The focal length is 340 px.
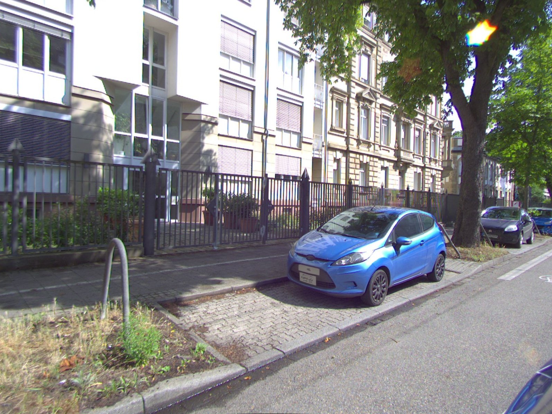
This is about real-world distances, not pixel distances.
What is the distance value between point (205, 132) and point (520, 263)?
1248cm

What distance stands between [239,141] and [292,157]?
3951 mm

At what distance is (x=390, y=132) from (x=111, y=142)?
2087cm

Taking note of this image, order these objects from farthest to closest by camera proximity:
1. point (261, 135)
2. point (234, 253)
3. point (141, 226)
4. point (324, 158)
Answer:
point (324, 158) > point (261, 135) > point (234, 253) > point (141, 226)

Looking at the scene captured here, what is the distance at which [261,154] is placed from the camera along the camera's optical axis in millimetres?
17849

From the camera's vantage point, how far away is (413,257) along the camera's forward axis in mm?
6042

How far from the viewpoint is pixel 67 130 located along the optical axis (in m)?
11.7

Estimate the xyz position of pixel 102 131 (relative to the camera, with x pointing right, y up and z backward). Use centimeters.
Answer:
(-641, 269, -1253)

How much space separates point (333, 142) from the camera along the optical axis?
871 inches

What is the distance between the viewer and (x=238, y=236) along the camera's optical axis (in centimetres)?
1139

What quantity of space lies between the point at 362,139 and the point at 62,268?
69.8 feet

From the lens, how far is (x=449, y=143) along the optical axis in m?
36.3

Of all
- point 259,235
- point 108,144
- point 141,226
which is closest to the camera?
point 141,226

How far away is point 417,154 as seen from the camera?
3071 centimetres

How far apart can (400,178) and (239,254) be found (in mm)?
24644

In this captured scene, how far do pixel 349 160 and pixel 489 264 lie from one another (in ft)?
49.7

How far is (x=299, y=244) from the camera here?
19.3 ft

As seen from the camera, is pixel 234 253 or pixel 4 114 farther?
pixel 4 114

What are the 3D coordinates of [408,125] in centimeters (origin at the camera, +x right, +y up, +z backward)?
(1142, 671, -2943)

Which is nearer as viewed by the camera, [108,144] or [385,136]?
[108,144]

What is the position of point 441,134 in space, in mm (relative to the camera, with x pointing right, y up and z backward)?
(16477, 6911, -34178)

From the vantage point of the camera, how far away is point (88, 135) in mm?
12131

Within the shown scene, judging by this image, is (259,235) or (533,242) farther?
(533,242)
